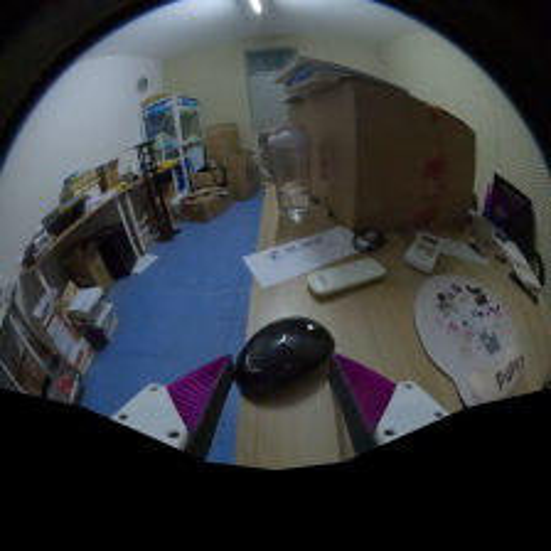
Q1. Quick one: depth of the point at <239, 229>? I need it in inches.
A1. Approx. 88.2 inches

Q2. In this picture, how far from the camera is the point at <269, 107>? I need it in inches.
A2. Approx. 104.9 inches

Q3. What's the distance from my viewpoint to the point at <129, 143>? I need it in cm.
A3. Approx. 197.2 centimetres

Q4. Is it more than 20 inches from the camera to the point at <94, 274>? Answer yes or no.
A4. Yes

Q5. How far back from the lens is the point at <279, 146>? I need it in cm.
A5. Approx. 38.0 centimetres

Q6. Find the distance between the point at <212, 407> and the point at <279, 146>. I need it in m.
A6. Approx. 0.438 metres

